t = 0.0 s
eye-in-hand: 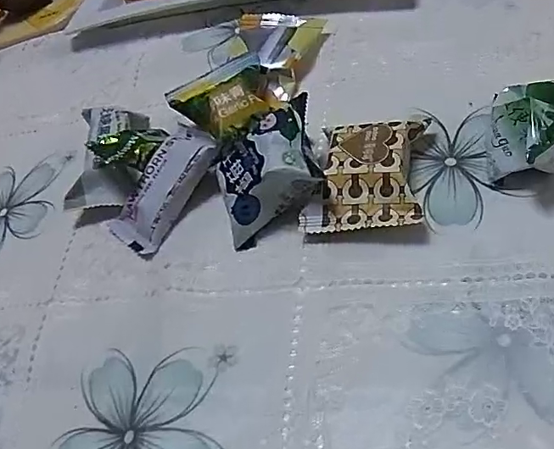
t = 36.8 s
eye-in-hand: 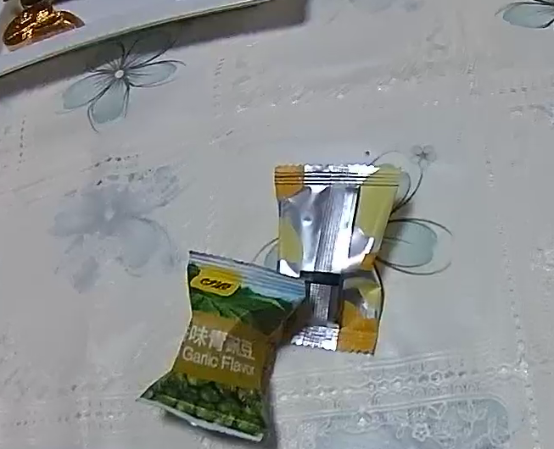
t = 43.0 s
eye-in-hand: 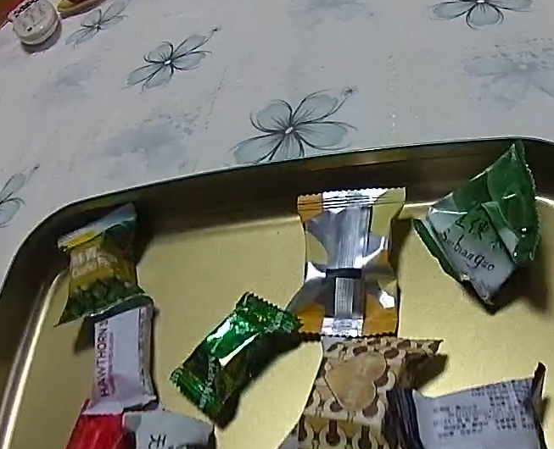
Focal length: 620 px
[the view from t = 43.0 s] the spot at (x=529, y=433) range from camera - 194 mm
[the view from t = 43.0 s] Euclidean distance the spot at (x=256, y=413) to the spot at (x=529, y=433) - 118 mm
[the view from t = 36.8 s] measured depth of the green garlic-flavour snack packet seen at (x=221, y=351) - 226 mm
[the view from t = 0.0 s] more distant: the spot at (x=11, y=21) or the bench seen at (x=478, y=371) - the spot at (x=11, y=21)
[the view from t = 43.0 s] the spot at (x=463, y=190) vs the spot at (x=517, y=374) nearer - the spot at (x=517, y=374)
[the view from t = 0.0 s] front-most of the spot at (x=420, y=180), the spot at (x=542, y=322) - the spot at (x=542, y=322)
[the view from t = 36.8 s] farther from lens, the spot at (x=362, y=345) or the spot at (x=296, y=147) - the spot at (x=296, y=147)
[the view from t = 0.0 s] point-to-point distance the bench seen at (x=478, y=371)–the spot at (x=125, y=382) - 142 mm
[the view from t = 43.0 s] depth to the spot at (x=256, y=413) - 263 mm
